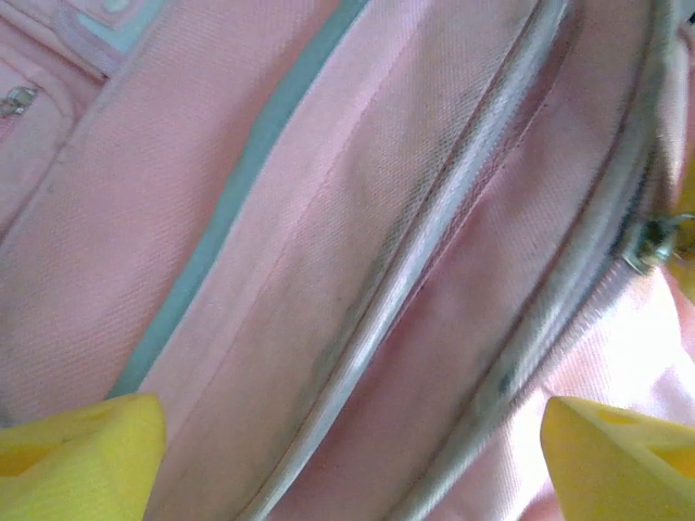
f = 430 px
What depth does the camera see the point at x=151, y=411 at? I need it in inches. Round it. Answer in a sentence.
In this image, the depth of the point at x=151, y=411 is roughly 3 in.
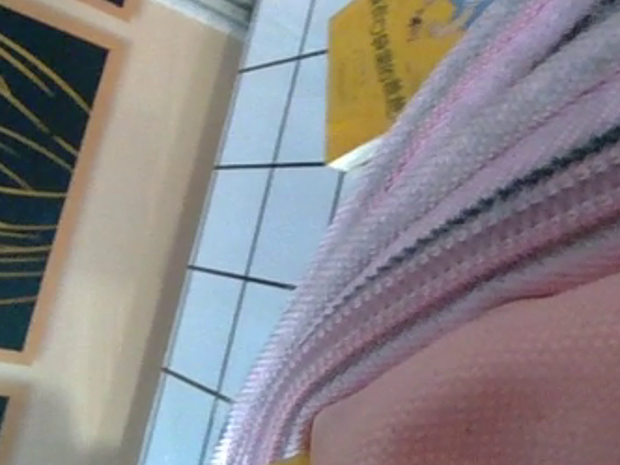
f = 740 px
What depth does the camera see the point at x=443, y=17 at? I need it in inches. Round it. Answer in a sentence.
In this image, the depth of the point at x=443, y=17 is roughly 19 in.
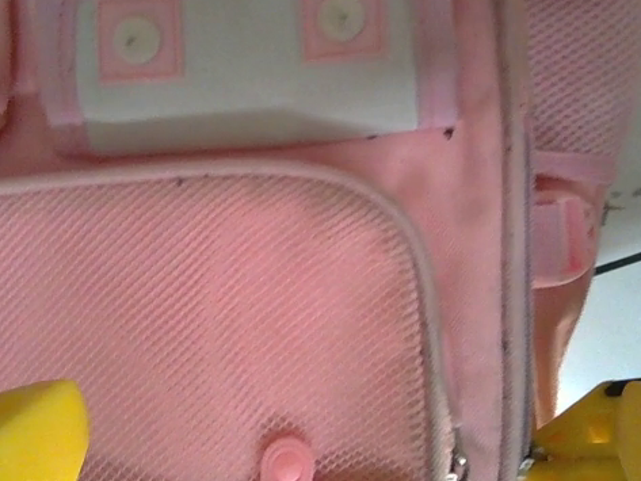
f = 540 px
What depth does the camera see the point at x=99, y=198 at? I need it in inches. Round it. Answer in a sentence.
In this image, the depth of the point at x=99, y=198 is roughly 5 in.
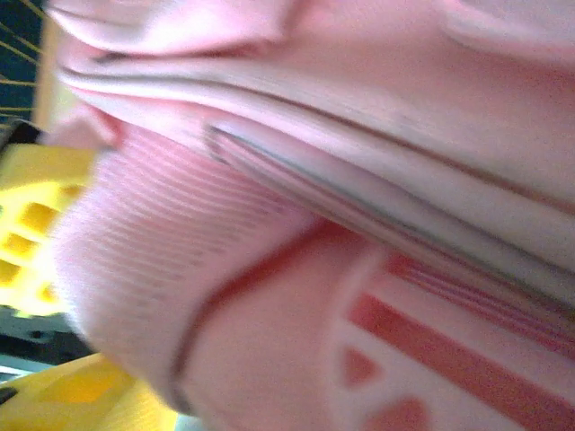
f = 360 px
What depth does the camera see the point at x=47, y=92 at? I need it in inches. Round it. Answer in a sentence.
In this image, the depth of the point at x=47, y=92 is roughly 18 in.
